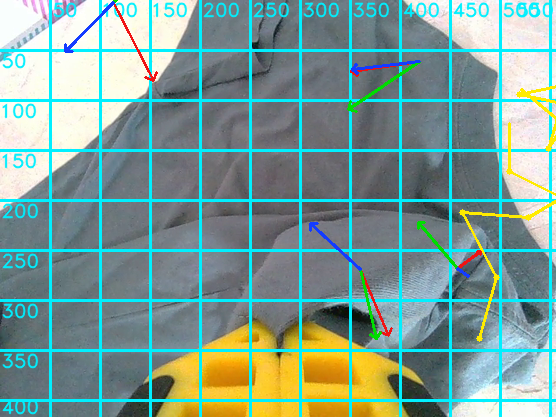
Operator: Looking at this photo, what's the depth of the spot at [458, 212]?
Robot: I'd estimate 26.0 cm.
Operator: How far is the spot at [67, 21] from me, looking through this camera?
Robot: Approximately 43.5 cm.
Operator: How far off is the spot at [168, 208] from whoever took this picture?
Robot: About 35.2 cm from the camera.
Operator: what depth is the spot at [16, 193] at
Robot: That's 43.5 cm.
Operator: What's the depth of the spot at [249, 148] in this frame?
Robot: Roughly 32.7 cm from the viewpoint.
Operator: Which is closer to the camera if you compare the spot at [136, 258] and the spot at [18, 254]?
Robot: The nearer one is the spot at [136, 258].
